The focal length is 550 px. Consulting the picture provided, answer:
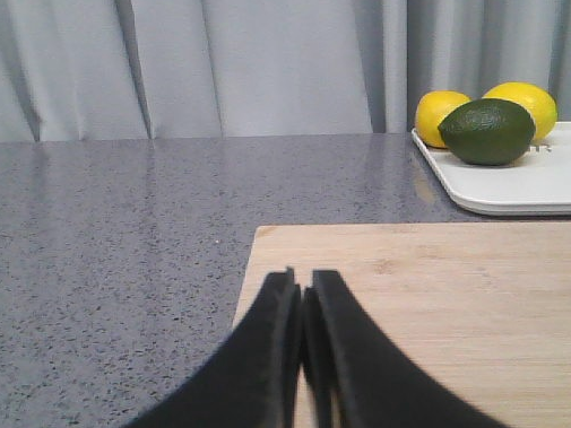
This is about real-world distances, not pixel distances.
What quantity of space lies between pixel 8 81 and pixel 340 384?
70.1cm

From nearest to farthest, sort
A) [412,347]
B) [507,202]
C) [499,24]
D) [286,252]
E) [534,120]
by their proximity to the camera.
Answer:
[412,347] → [286,252] → [507,202] → [534,120] → [499,24]

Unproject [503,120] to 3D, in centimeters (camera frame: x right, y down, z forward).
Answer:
(19.9, -8.6, 49.8)

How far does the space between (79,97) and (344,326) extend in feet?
2.127

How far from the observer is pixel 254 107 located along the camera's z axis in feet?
2.220

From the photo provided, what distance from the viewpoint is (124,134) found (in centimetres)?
68.9

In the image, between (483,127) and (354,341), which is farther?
(483,127)

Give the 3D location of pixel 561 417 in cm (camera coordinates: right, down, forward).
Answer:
(10.2, 7.5, 20.8)

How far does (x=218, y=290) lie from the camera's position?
0.336 meters

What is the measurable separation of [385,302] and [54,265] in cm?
22.2

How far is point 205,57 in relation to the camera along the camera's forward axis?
0.648 m

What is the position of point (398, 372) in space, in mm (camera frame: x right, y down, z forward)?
(16, 22, 79)

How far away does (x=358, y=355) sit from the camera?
0.084m

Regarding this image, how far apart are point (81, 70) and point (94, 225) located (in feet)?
0.960

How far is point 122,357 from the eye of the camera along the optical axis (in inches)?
10.96

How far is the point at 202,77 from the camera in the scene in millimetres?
658

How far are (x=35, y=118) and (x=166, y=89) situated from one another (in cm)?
17.0

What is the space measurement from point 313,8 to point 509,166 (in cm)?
28.4

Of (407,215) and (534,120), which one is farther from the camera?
(534,120)

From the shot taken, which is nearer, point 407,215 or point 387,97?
point 407,215

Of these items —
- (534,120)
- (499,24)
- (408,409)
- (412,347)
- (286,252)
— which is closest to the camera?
(408,409)

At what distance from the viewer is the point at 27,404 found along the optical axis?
0.823ft

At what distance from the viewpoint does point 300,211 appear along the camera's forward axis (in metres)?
0.448
